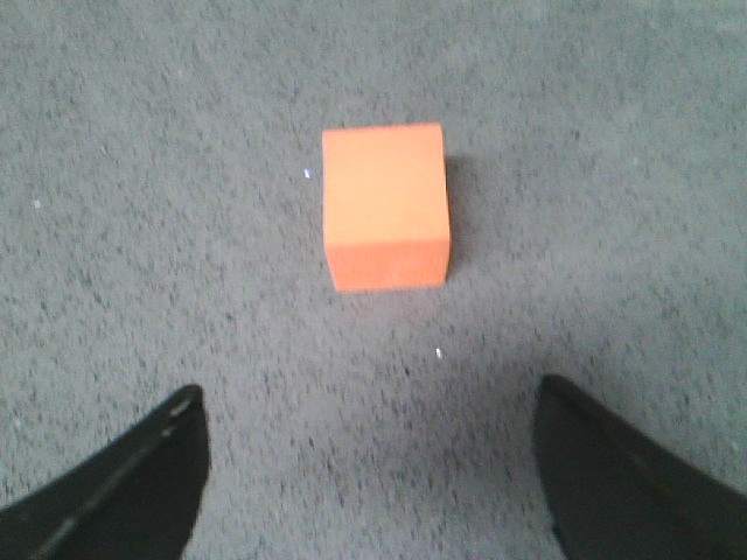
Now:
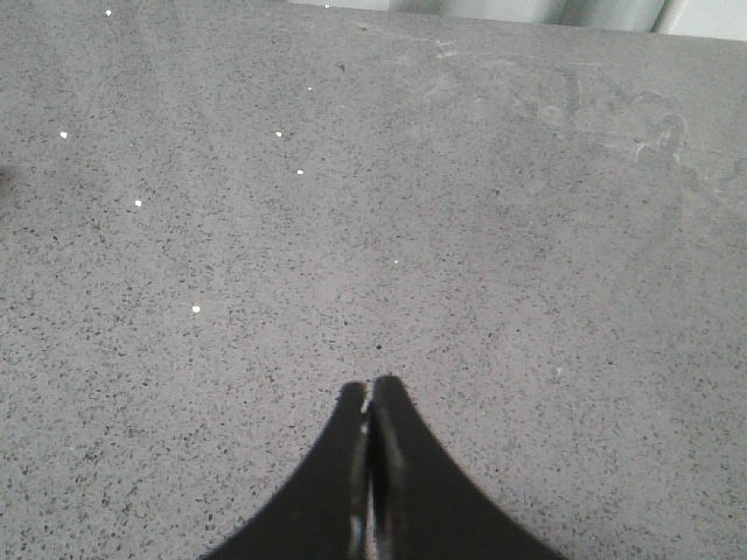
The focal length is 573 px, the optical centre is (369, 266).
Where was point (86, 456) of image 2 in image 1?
out of view
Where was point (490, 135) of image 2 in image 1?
[556, 46]
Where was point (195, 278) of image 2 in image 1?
[216, 336]
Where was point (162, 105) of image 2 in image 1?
[130, 85]
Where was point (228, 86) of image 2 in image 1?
[204, 38]
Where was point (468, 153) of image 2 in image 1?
[530, 81]
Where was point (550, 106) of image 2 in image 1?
out of view
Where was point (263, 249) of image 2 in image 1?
[289, 279]
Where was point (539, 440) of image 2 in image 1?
hidden
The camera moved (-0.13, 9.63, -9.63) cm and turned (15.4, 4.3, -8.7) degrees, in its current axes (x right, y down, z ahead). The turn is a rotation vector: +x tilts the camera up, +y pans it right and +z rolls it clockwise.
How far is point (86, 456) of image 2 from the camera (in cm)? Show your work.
Match in image 1: out of view, so can't triangulate
Depth ≈ 30.4 cm
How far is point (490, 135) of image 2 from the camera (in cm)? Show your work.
Match in image 1: (556, 46)
Lens distortion: small
Without the rotation = (556, 46) rotated by (-15.4, -4.3, 8.7) degrees = (518, 237)
Shift in y = 237 − 135 = 102 px
Pixels from centre = 237 − 266 = -29 px
Depth = (focal length × move down − pixels from centre × move ahead) ÷ shift = (573 × 9.63 − (-29) × (-9.63)) ÷ 102 = (5517.99 − 279.27) ÷ 102 = 5238.72 ÷ 102 = 51.4 cm
